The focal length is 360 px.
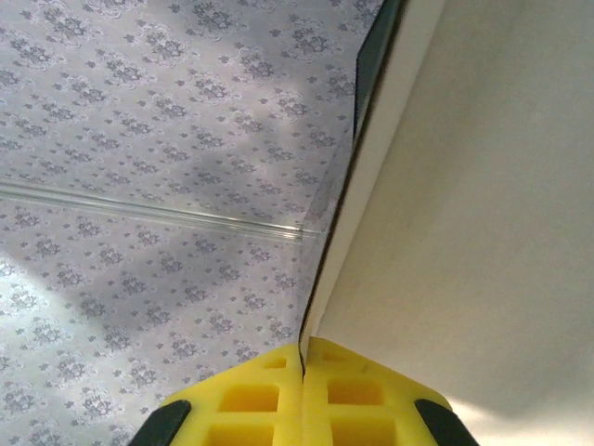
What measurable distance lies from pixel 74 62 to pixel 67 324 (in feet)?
1.612

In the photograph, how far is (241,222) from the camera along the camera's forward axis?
0.890m

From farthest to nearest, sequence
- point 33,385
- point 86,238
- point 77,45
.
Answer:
point 86,238 > point 33,385 > point 77,45

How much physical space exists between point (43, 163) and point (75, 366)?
16.46 inches

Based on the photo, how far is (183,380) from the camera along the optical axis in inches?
27.82

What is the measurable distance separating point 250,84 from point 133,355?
0.559 metres

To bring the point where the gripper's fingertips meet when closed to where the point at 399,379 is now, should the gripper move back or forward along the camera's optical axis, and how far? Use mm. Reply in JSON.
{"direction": "back", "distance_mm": 24}

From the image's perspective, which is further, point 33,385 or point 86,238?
point 86,238

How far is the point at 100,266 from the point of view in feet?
2.567

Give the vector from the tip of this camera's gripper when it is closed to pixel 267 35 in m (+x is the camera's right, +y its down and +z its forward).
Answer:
(-0.042, -0.286, 0.388)

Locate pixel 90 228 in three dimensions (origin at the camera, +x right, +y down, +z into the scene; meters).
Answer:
(-0.473, 0.011, 0.820)

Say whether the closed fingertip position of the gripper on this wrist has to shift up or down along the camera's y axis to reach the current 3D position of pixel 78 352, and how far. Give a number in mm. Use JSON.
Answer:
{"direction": "down", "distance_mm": 214}

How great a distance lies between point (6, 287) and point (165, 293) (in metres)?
0.309

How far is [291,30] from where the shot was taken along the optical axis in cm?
47.3

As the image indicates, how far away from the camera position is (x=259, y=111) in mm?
597

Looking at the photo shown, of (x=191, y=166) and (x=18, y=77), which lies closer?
(x=18, y=77)

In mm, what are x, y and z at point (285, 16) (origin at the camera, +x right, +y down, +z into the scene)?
(-16, -263, 458)

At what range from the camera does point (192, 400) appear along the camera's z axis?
0.212 ft

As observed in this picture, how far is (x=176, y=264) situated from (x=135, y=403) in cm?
28.7

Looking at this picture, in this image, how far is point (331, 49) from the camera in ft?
1.614

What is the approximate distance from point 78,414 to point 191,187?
47.7 centimetres

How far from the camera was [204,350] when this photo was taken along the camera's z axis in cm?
74.2

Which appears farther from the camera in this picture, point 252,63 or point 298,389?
point 252,63

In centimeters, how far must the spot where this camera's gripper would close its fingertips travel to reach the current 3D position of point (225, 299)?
74.0

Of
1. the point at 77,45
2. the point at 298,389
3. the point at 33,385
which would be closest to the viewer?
the point at 298,389

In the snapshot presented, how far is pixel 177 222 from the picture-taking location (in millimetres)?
871

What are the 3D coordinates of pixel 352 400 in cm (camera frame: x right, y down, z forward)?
(1.1, 3.6, 7.3)
